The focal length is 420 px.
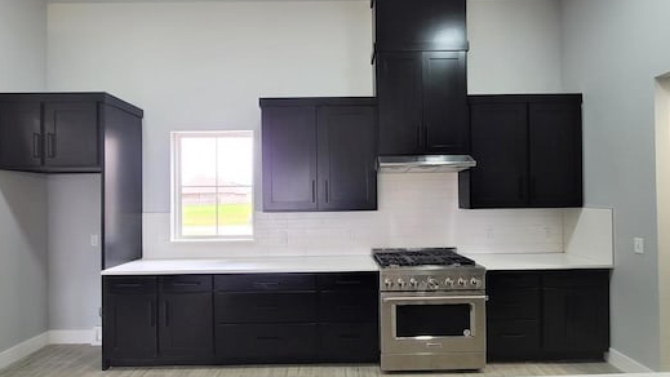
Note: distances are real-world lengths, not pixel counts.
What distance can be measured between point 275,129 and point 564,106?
8.83 ft

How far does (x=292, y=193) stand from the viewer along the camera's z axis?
12.9ft

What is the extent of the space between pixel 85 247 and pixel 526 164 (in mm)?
4365

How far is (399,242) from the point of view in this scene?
167 inches

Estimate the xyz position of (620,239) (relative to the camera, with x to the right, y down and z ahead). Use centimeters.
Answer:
(233, 42, 342)

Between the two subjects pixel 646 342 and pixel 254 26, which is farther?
pixel 254 26

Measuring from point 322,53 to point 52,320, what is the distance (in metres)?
3.82

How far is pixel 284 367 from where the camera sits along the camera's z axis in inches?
141

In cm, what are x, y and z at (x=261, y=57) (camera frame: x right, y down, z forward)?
(-74, -132, 431)

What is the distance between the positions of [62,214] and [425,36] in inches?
155

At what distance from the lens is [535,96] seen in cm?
393

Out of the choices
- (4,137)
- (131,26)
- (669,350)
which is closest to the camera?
(669,350)

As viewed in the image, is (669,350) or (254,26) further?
(254,26)

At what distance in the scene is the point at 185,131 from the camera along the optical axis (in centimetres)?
429

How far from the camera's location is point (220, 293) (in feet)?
11.8

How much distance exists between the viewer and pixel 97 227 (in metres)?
4.26

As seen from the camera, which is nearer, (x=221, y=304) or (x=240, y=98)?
(x=221, y=304)

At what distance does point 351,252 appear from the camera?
4.24 m

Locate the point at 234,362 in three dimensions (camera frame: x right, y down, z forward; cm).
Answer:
(-86, 149, 361)

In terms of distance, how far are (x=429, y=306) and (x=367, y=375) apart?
748mm

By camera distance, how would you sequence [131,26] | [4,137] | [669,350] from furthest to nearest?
1. [131,26]
2. [4,137]
3. [669,350]

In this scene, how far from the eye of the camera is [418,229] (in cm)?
426

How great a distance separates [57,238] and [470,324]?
4.02 meters
